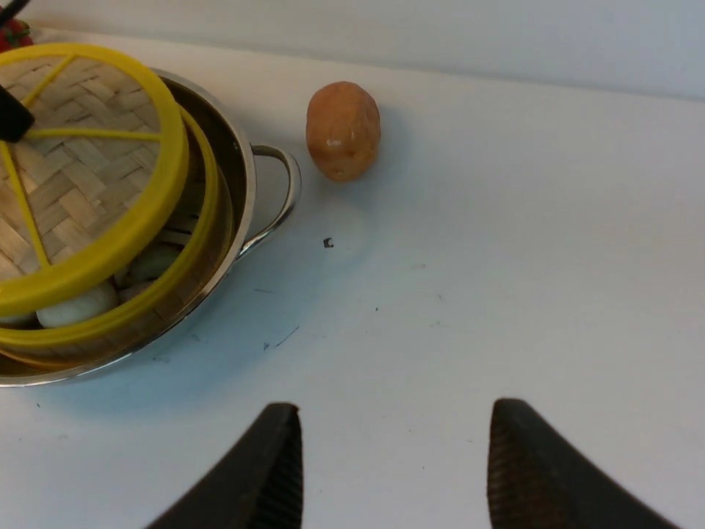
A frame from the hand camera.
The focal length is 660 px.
> At what distance from the camera does the point at 4,476 appear?
0.464 meters
> The pot at 239,184: more than 0.2 meters from the lens or not?
Yes
> What's the z-distance of the point at 424,119 from the camera?
0.599 meters
> What's the depth to the point at 358,438?
0.459 meters
> What's the distance from my viewpoint to the point at 383,262?
0.528 meters
